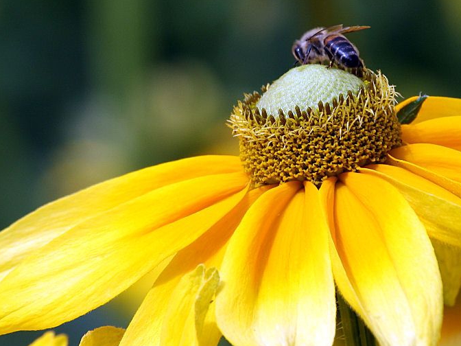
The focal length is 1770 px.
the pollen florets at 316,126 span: 2.4 cm
